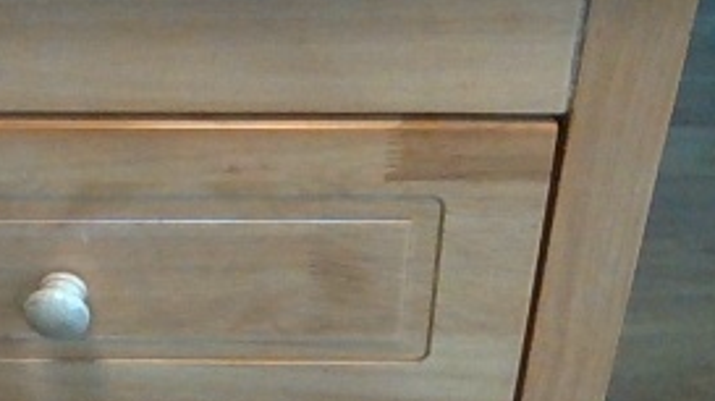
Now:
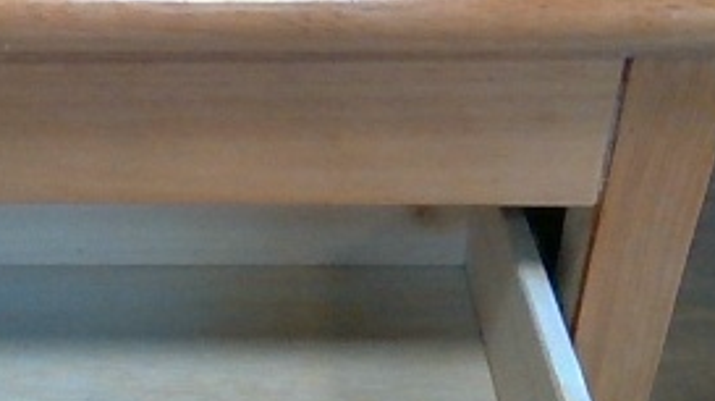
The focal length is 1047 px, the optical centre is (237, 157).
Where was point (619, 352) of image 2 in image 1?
[592, 271]
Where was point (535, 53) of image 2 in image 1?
out of view
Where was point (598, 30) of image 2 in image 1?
out of view
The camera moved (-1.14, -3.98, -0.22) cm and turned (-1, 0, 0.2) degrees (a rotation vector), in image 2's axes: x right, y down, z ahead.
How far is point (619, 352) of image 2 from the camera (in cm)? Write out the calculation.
In image 1: (592, 271)
Lens distortion: small
Without the rotation = (592, 271) rotated by (1, 0, -0.2) degrees = (592, 251)
Disparity in y = 251 - 352 = -101 px
Pixels from centre = 251 - 157 = 94 px
Depth = (focal length * move down - pixels from centre * move ahead) / disparity = (1047 * (-3.98) - 94 * (-0.22)) / (-101) = (-4167.06 - (-20.68)) / (-101) = -4146.38 / (-101) = 41.1 cm
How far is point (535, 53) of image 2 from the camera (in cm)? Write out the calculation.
In image 1: out of view, so can't triangulate
Depth by eye ~ 33.1 cm
